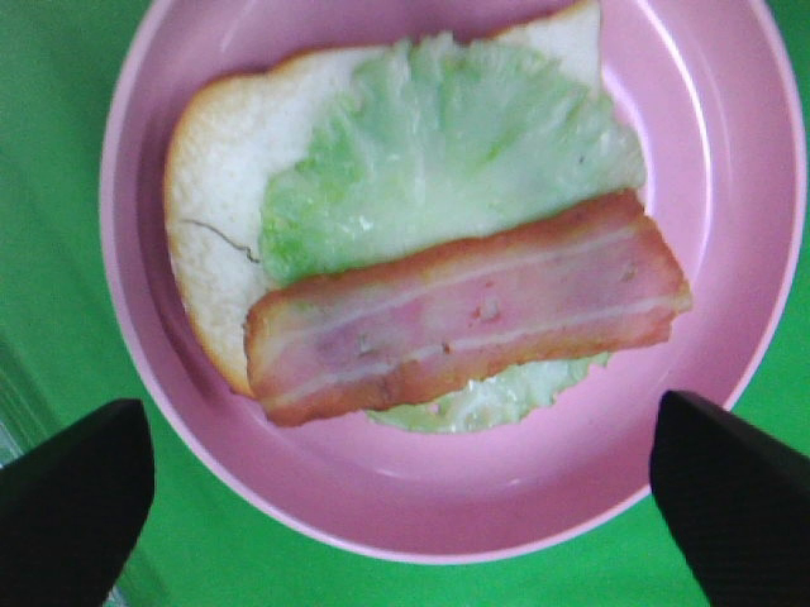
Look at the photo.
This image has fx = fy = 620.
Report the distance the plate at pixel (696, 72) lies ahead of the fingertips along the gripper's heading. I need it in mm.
107 millimetres
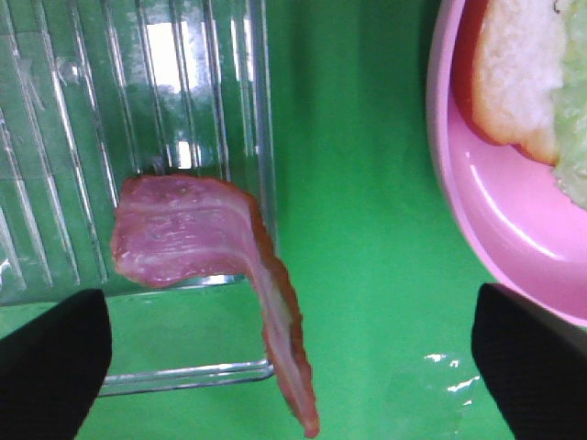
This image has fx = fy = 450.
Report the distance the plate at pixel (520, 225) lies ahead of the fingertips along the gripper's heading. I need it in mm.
72 millimetres
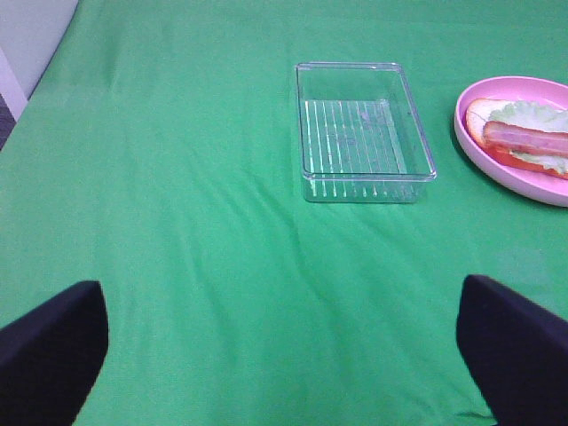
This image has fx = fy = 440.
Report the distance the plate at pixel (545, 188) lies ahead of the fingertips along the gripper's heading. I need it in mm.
319 millimetres
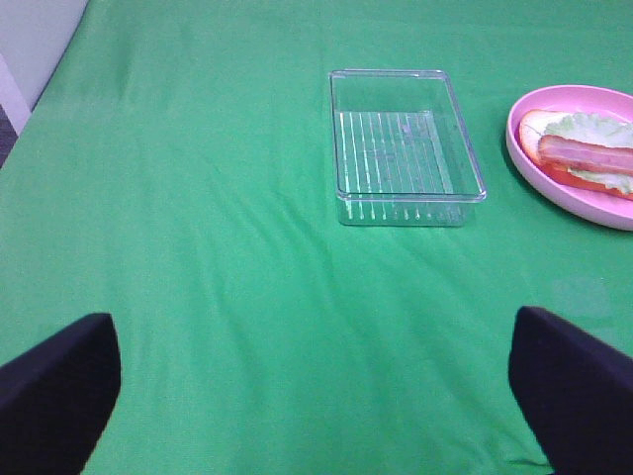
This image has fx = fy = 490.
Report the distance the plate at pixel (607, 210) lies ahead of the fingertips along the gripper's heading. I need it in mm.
320 millimetres
